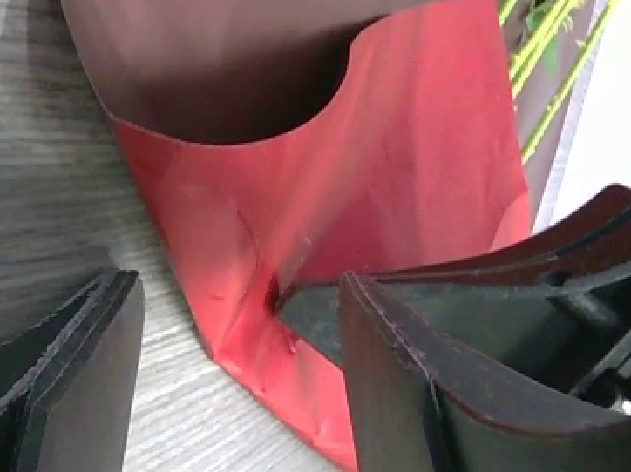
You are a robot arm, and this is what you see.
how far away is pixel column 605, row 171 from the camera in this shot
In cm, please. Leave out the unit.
70.2

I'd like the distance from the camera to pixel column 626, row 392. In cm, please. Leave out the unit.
19.7

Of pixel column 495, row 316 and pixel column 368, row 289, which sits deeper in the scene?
pixel column 495, row 316

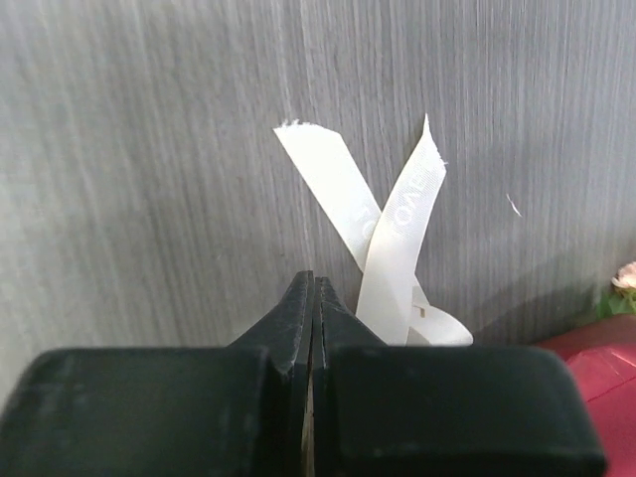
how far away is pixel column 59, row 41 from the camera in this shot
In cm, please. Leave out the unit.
11.6

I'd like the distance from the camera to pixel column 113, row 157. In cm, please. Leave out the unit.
12.9

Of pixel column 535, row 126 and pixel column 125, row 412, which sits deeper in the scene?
pixel column 535, row 126

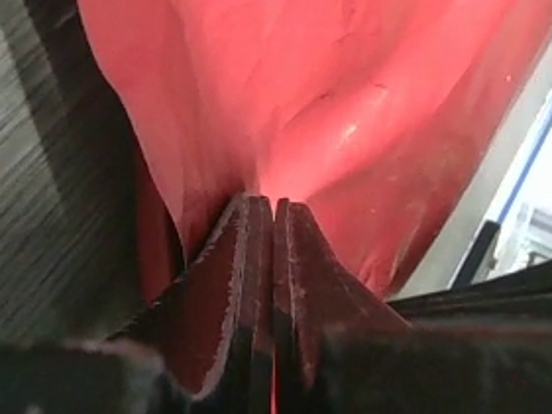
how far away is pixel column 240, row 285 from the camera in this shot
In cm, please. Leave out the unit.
9.6

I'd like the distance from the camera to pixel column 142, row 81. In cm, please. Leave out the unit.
10.5

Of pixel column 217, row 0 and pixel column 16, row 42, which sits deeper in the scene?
pixel column 217, row 0

